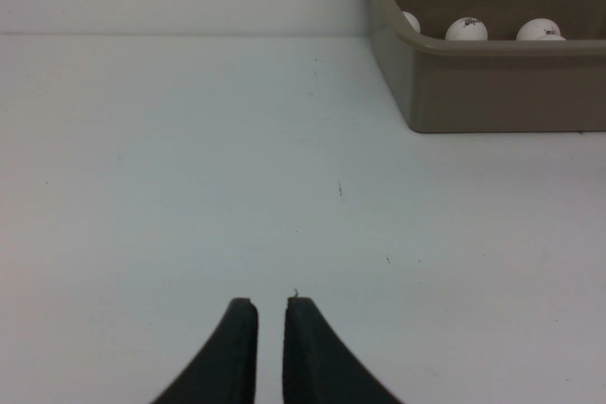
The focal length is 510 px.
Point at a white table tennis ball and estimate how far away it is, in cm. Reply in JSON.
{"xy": [468, 30], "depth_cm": 49.4}
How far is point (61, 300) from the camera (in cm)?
28.7
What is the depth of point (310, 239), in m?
0.329
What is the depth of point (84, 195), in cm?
35.3
